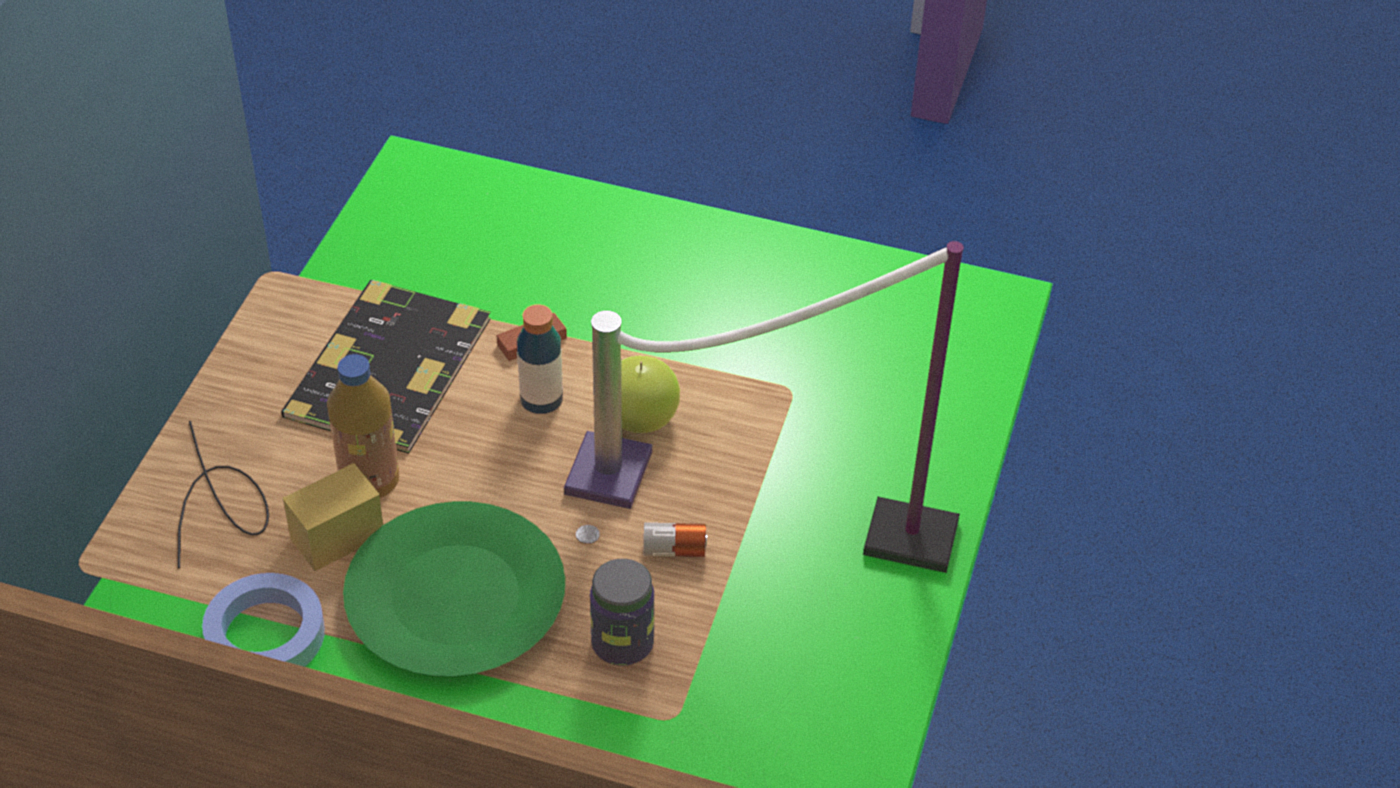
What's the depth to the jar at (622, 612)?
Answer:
1.89 m
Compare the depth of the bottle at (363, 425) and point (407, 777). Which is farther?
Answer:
the bottle at (363, 425)
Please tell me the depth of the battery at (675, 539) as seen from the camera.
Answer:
2.02 m
